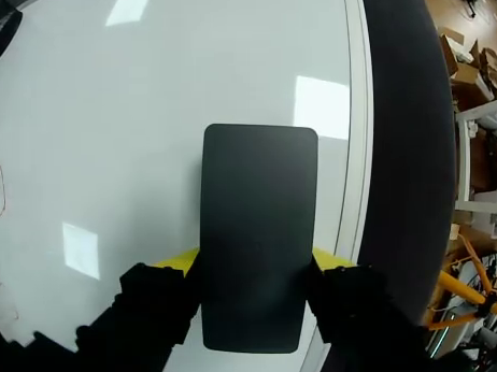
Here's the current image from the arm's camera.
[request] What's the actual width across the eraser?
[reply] I'd put it at 4.6 centimeters.
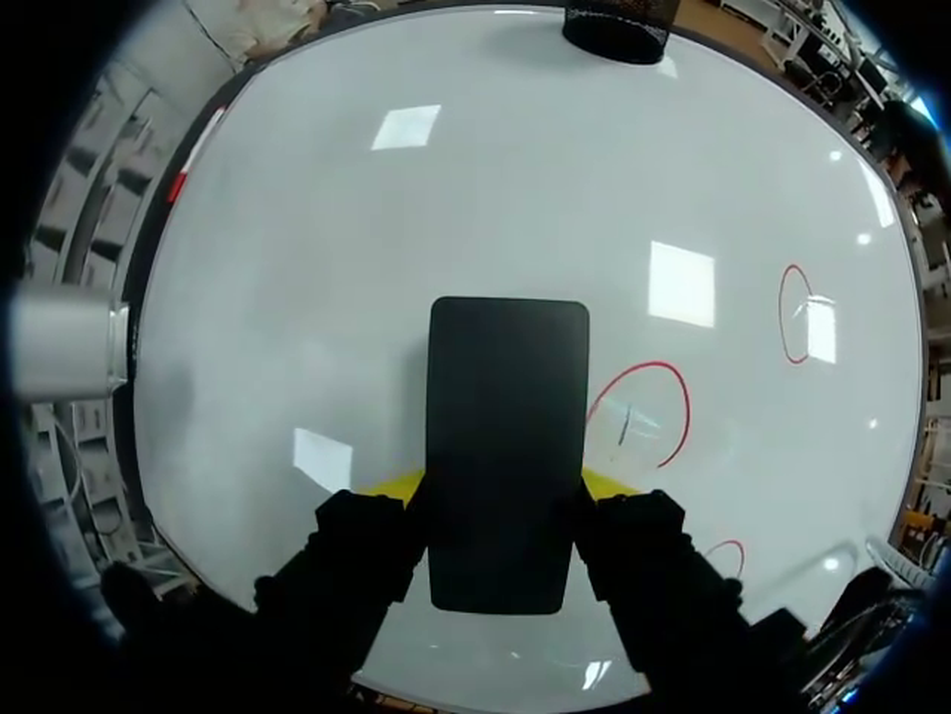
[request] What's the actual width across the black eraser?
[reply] I'd put it at 4.7 centimeters.
